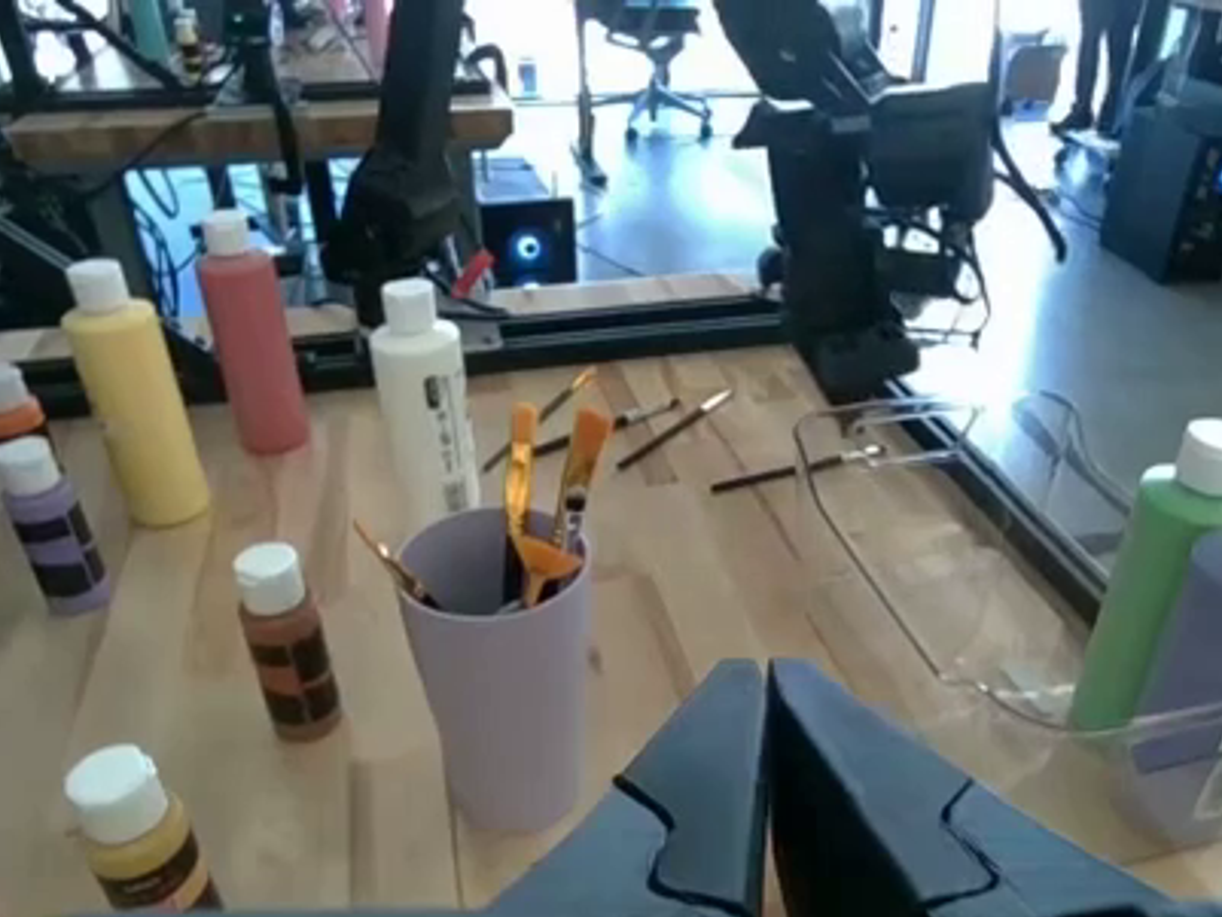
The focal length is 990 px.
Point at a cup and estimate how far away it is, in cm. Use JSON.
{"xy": [501, 659], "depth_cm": 37.8}
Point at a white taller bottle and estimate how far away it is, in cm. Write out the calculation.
Pixel: (412, 345)
Opposite edges: (383, 409), (464, 396)
Span in the image = sqrt((464 - 383)^2 + (409 - 396)^2) = 82 px
True span ≈ 4.5 cm
Distance from the camera = focal length * true span / span in the image = 990 * 4.5 / 82 = 54.3 cm
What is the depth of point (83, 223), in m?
1.59
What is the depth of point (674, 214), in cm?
363.0
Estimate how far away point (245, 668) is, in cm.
51.9
